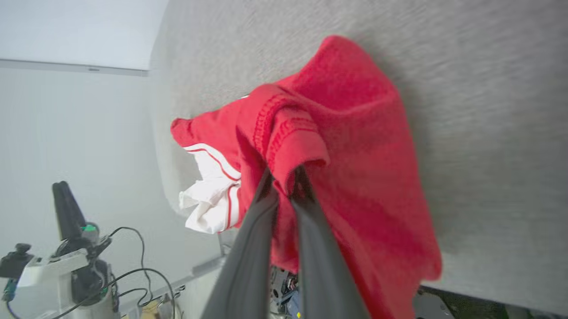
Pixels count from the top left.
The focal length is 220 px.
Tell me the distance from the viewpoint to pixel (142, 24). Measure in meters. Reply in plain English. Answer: Pixel (142, 24) is at a depth of 0.694 m.
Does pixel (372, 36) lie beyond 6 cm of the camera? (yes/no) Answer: Yes
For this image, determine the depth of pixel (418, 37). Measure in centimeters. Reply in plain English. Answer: The camera sees pixel (418, 37) at a depth of 11.9 cm.
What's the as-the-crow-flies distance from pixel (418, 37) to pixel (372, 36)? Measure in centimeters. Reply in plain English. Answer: In the real scene, pixel (418, 37) and pixel (372, 36) are separated by 2.8 cm, point to point.
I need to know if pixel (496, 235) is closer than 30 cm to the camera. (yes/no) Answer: Yes
